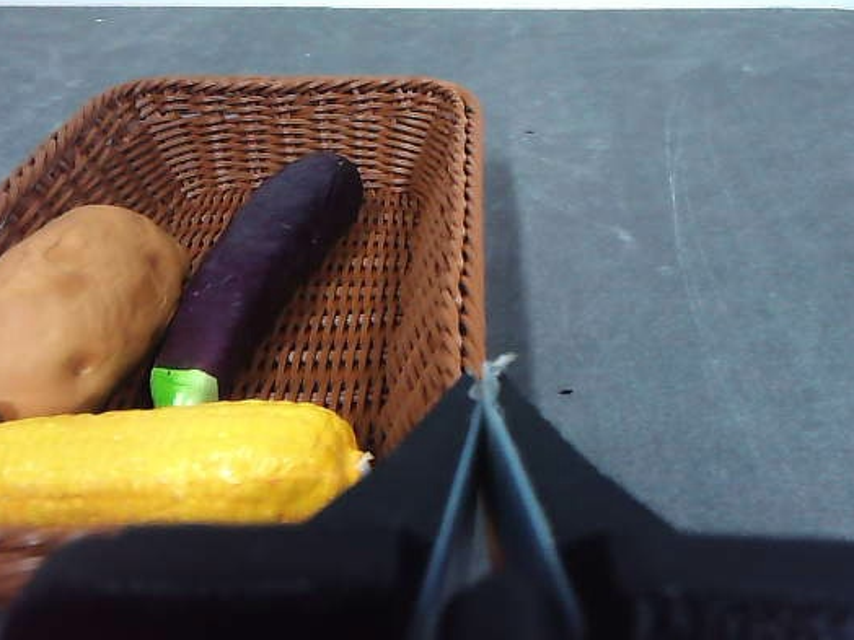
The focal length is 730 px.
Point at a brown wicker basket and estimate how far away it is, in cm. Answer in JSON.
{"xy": [378, 334], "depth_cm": 31.1}
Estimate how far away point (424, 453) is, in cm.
9.7
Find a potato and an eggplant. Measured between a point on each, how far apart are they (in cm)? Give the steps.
Potato: at (72, 306), depth ~ 23.2 cm
Eggplant: at (277, 240), depth ~ 30.7 cm
Gap across the image ~ 4.7 cm
Depth gap = 30.7 - 23.2 = 7.5 cm
Total distance = sqrt(gap across the image**2 + depth gap**2) = sqrt(4.7**2 + 7.5**2) = 8.9 cm
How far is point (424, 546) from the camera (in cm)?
7.4
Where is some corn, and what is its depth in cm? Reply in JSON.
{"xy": [227, 461], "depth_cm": 19.9}
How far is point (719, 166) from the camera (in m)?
0.45
